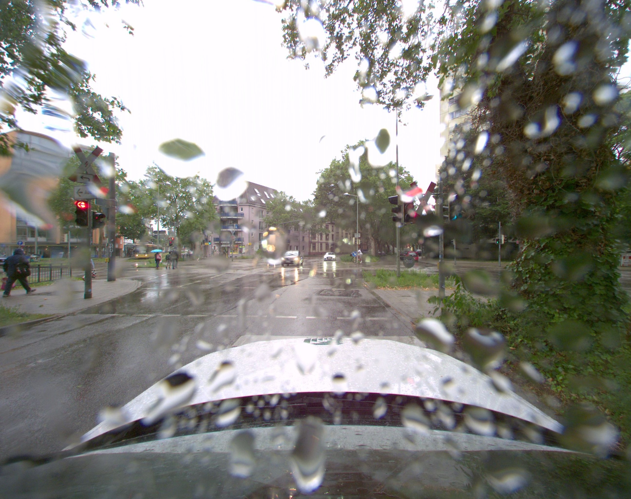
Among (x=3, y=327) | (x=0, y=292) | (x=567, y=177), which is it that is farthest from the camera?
(x=567, y=177)

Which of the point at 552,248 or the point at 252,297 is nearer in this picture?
the point at 252,297

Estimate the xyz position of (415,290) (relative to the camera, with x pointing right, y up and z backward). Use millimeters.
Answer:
(3538, -1538, -8707)

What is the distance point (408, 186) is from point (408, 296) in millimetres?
3207

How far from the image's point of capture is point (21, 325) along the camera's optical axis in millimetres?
4833

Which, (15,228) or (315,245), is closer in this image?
(15,228)

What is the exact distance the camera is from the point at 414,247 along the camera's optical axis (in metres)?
7.17

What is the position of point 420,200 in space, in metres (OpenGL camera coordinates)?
(2.99, 1.40, -7.05)

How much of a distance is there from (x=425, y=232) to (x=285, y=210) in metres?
29.7

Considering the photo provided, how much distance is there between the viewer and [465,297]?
7360mm

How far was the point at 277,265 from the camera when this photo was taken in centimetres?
3022

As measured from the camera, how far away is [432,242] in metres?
40.3

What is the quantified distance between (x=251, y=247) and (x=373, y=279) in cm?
4708

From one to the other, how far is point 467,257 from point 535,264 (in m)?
24.5

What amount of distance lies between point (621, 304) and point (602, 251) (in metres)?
22.5

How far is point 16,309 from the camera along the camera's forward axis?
18.4 feet

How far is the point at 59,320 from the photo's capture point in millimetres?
5267

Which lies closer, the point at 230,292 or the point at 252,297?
the point at 252,297

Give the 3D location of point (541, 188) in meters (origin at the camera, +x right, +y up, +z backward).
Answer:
(23.55, 6.28, -25.15)

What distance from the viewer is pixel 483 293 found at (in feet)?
14.5

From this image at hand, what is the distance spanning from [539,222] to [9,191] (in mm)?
80844

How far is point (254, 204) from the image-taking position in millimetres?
54619

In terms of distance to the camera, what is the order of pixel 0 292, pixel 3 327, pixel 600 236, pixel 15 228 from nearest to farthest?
pixel 3 327 < pixel 0 292 < pixel 600 236 < pixel 15 228
